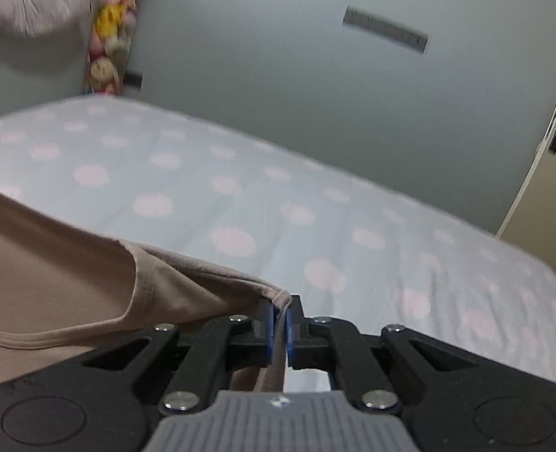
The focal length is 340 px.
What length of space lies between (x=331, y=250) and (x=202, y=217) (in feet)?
0.692

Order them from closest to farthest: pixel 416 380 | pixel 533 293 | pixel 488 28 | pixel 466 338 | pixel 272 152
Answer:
1. pixel 416 380
2. pixel 466 338
3. pixel 533 293
4. pixel 272 152
5. pixel 488 28

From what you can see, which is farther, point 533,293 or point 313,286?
point 533,293

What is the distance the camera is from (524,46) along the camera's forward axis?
107.4 centimetres

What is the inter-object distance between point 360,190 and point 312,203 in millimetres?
206

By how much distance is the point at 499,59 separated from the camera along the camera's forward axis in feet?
3.747

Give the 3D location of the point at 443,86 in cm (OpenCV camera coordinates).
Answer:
(72.2, -61.1, 126.9)

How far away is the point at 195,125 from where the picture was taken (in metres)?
0.901

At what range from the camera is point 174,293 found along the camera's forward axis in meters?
0.166

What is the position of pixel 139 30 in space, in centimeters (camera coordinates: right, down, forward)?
(-76.5, -106.6, 152.4)

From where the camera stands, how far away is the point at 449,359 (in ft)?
0.238

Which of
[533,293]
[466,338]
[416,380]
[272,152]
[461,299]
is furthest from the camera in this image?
[272,152]

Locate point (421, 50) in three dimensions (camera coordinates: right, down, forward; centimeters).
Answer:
(62.9, -77.2, 125.0)

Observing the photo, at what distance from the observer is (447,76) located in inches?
49.18

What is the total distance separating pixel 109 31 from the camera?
4.591 feet

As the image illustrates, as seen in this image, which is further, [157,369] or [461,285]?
[461,285]

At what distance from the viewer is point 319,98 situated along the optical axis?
143.9cm

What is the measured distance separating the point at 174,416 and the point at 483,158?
1.604 meters

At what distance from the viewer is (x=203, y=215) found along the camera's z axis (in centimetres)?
52.7

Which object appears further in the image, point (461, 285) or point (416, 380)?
point (461, 285)

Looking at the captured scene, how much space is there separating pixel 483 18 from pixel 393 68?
526mm

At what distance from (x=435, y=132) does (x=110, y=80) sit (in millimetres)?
1661

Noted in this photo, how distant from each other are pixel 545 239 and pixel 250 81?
163.4cm
